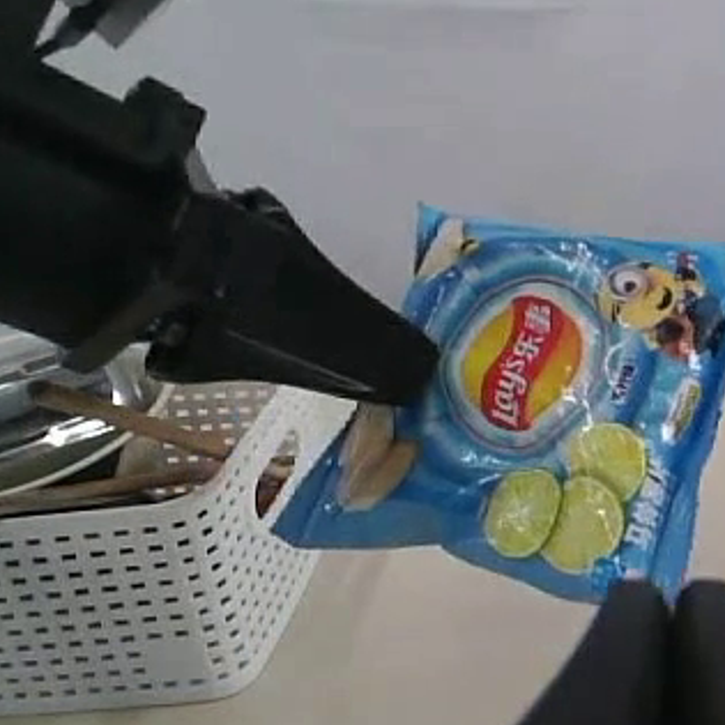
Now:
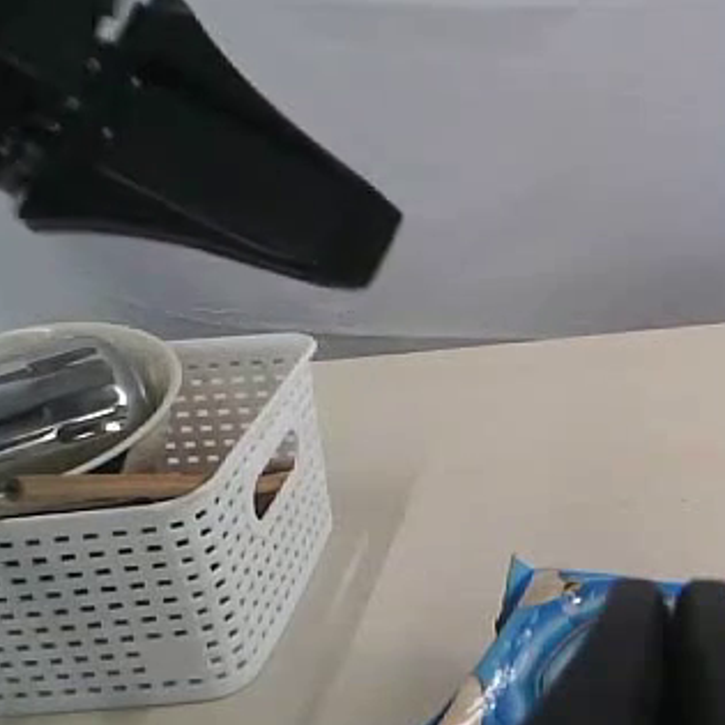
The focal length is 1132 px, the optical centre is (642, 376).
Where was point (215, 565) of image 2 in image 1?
[216, 565]
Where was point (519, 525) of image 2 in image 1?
hidden
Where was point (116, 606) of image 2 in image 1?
[116, 606]
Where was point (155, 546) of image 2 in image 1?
[156, 546]
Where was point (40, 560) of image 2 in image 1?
[40, 560]
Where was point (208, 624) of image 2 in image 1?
[209, 625]
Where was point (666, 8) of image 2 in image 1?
[663, 7]
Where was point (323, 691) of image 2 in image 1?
[323, 691]
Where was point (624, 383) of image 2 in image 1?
hidden
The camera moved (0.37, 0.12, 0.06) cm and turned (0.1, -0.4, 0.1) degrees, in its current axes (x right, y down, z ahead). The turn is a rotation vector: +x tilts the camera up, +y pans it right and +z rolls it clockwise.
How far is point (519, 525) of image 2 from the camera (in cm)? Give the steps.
Same point in image 1: hidden, so can't triangulate
Depth by eye ≈ 52.3 cm
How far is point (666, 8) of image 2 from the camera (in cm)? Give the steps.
Same point in image 1: (663, 7)
Lens distortion: small
Without the rotation = (663, 7) rotated by (-0.1, 0.4, -0.1) degrees = (670, 9)
Parallax in x = 670 − 666 = 4 px, too small to triangulate
Depth by eye ≈ 74.2 cm
